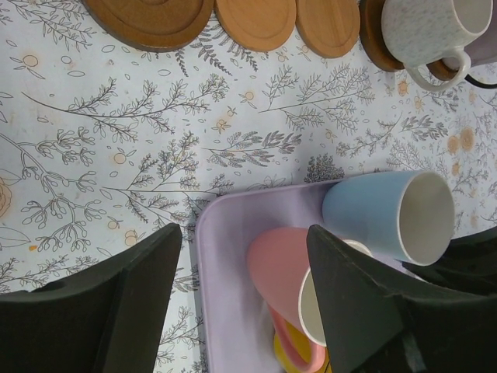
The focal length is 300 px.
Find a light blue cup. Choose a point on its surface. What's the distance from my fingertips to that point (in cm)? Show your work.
Where the fingertips would meet: at (242, 228), depth: about 14.9 cm
Light blue cup: at (363, 217), depth: about 27.7 cm
Forward = object depth - fingertip depth = 27.7 - 14.9 = 12.8 cm
Right of the fingertips: about 10.7 cm
Down from the fingertips: about 0.6 cm
Total distance = sqrt(forward^2 + right^2 + down^2) = sqrt(12.8^2 + 10.7^2 + 0.6^2) = 16.7 cm
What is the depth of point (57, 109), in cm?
22.2
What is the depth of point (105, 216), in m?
0.243
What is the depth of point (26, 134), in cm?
21.4
